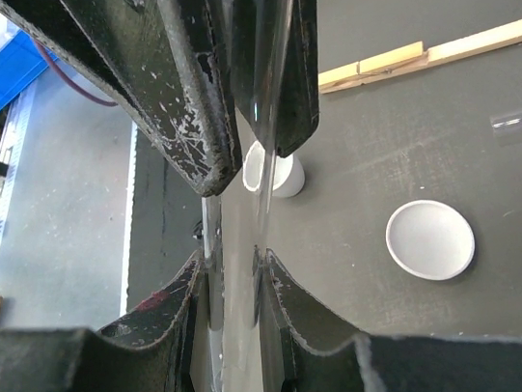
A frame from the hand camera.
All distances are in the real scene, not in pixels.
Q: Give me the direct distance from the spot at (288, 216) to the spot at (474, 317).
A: approx. 153mm
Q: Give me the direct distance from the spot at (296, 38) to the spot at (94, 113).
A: approx. 597mm
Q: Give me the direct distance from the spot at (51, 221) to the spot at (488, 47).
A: approx. 569mm
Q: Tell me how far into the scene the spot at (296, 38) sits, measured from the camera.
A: approx. 77mm
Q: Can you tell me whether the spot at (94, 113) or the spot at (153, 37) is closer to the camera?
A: the spot at (153, 37)
